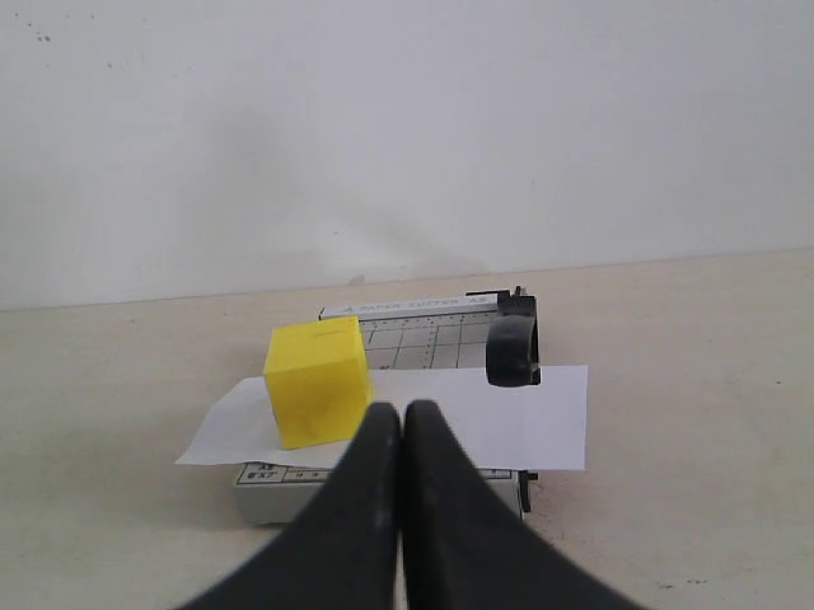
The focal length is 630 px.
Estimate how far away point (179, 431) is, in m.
0.525
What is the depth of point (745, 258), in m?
0.627
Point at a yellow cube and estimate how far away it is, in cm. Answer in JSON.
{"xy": [318, 378], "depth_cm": 39.2}
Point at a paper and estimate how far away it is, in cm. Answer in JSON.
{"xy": [518, 428], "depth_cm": 39.1}
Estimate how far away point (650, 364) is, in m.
0.496
